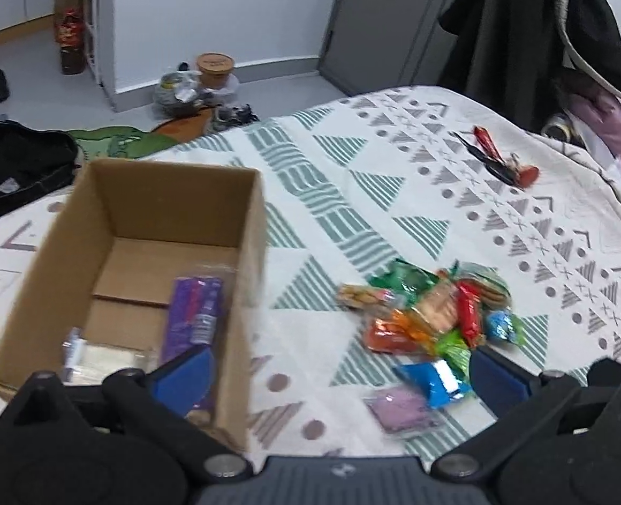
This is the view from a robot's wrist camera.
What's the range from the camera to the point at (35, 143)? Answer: 0.847 meters
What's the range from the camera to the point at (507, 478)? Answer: 0.051 meters
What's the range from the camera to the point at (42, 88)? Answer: 1.291 meters
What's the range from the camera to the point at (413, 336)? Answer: 0.321 meters
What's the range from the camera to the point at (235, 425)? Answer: 0.214 meters
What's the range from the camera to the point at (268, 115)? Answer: 1.414 meters
